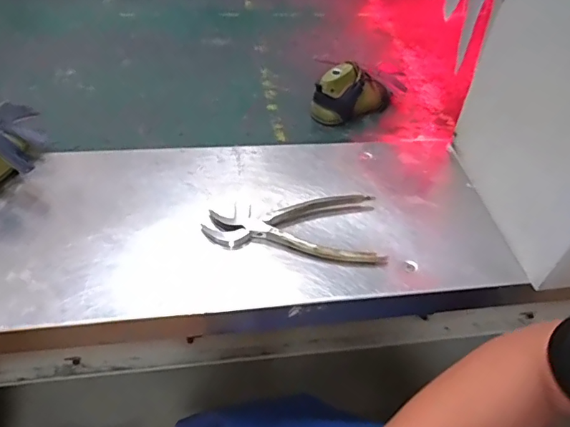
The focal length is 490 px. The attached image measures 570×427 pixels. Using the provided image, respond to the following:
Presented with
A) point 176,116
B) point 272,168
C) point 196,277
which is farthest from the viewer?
point 176,116

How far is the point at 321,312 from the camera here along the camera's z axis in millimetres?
486

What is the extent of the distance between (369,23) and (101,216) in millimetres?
713

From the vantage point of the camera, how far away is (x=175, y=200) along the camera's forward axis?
55.4 cm

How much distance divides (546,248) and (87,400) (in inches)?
40.81

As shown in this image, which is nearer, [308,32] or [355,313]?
[355,313]

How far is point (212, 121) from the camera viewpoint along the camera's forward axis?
71.6 centimetres

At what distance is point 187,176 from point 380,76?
0.342m

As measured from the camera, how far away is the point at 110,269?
1.603 feet

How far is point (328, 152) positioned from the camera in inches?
25.06

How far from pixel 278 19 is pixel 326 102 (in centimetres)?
36.1

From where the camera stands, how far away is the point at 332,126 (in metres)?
0.713

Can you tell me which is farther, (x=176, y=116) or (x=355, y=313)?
(x=176, y=116)

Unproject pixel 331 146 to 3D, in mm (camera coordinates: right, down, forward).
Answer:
(61, -88, 646)

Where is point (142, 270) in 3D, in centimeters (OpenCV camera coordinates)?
(-14.4, 5.7, 49.2)

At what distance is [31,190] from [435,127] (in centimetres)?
55.8

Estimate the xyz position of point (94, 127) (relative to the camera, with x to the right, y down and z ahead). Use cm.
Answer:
(-27.1, -12.3, 69.7)

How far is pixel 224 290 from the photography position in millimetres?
486

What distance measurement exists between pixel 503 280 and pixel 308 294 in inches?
8.18

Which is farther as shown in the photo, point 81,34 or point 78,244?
point 81,34

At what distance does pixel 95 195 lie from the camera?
561 millimetres

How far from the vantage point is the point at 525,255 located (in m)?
0.537

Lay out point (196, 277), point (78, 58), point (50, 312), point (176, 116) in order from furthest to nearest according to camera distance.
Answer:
point (78, 58), point (176, 116), point (196, 277), point (50, 312)
